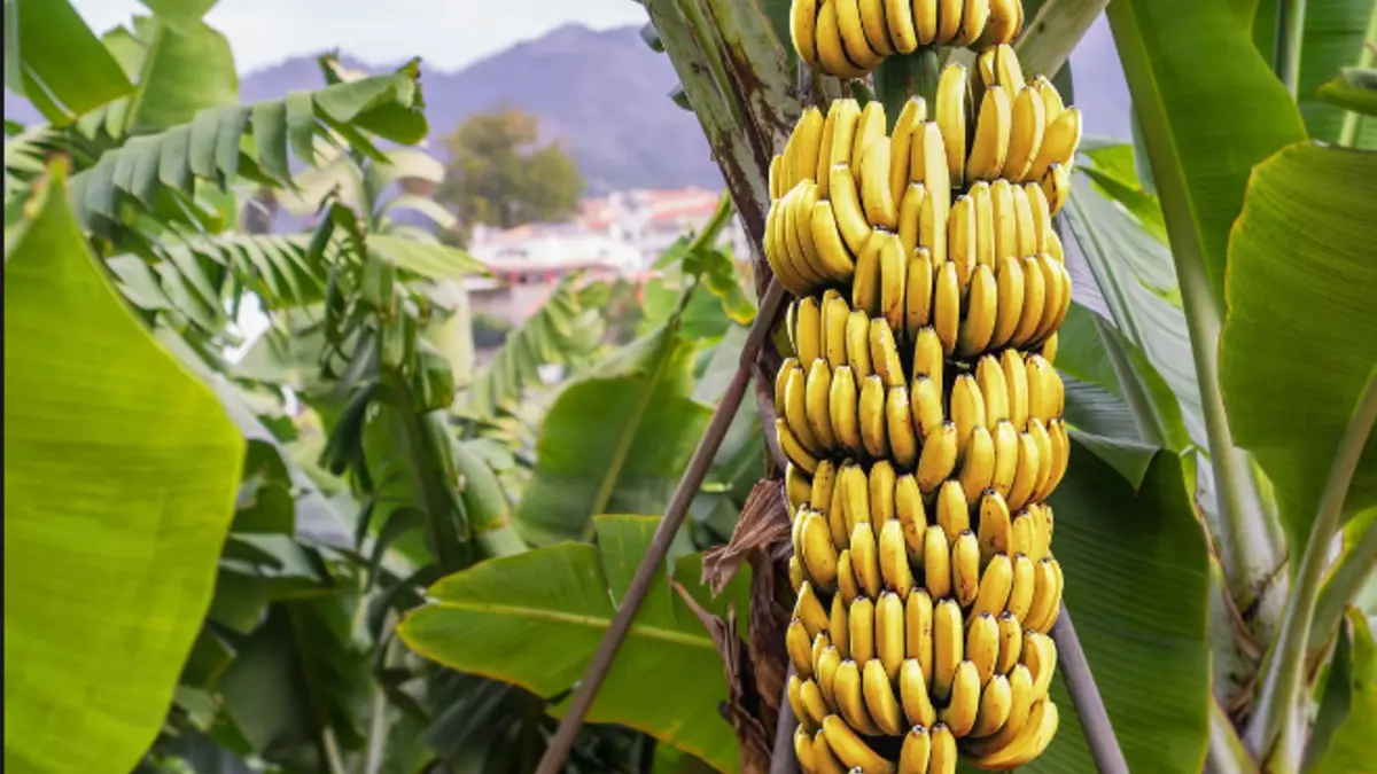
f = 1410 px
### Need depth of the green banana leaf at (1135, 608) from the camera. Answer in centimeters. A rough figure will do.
256 centimeters.

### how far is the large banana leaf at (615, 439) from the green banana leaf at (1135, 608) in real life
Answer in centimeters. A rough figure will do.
153 centimeters.

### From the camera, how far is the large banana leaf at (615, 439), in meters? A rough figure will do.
3.69 meters.

